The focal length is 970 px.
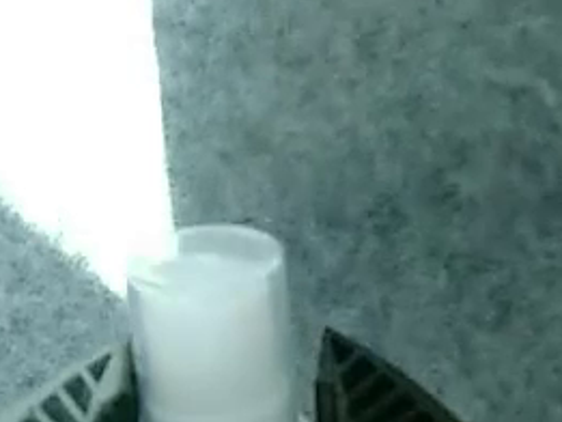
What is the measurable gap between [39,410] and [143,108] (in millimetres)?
105

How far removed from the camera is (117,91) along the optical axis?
0.208 metres

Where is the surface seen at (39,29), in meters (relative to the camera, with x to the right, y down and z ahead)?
(-0.051, -0.038, 0.205)

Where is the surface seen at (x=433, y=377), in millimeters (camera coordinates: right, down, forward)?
(35, 38, 219)

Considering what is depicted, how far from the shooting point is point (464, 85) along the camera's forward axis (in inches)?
8.55

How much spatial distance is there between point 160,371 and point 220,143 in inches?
3.68

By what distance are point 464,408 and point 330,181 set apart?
2.36 inches

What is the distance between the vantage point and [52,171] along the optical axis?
207mm

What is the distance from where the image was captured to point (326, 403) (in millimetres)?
127

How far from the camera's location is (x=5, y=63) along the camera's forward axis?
0.205m

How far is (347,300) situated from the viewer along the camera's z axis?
0.707ft

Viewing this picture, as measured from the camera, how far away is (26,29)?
205 mm

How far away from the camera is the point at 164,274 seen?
0.125m

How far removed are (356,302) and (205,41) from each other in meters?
0.066

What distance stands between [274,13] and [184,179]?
4.1 cm

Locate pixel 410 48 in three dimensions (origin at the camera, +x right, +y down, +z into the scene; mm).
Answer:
(28, -35, 215)

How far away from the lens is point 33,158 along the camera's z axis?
0.676 ft

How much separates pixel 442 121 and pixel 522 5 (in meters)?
0.031
